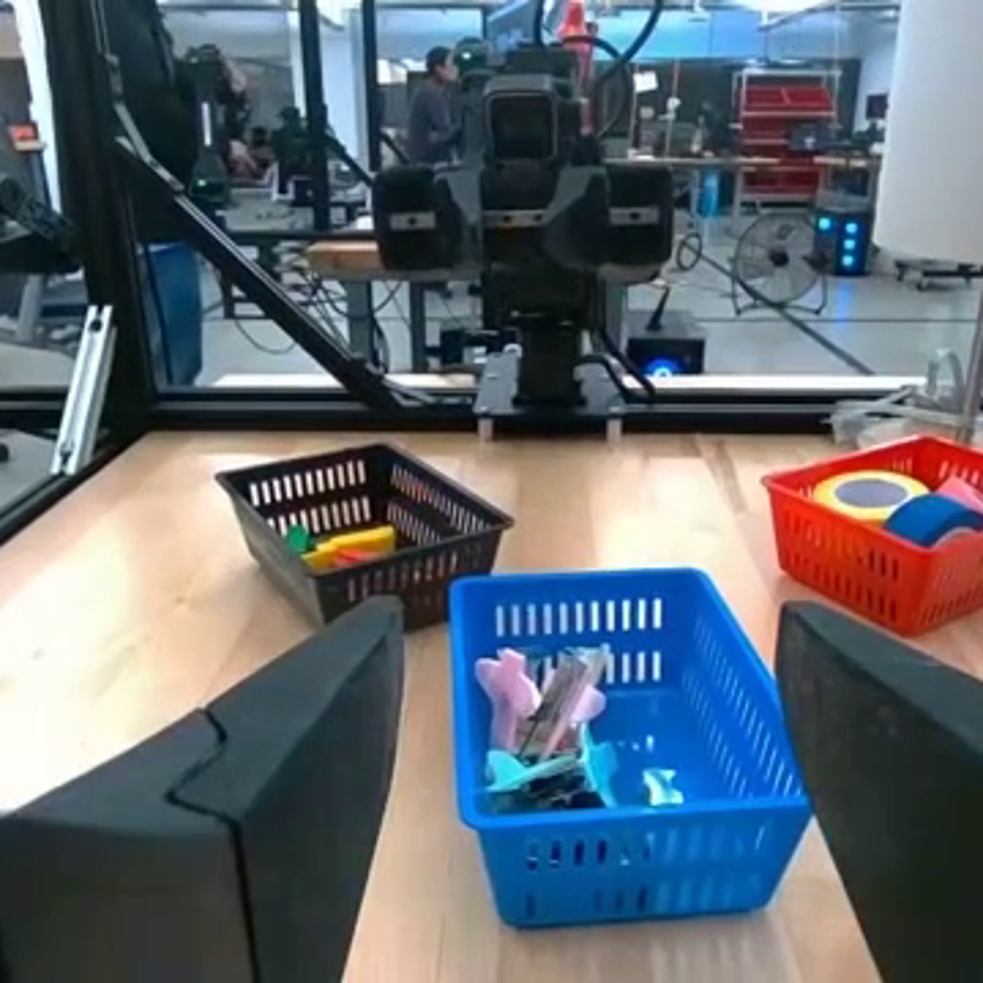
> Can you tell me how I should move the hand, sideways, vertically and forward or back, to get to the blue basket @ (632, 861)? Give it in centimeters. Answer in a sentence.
In the tool frame, the blue basket is offset from the fingertips by 2.4 cm to the right, 13.9 cm down and 11.1 cm forward.
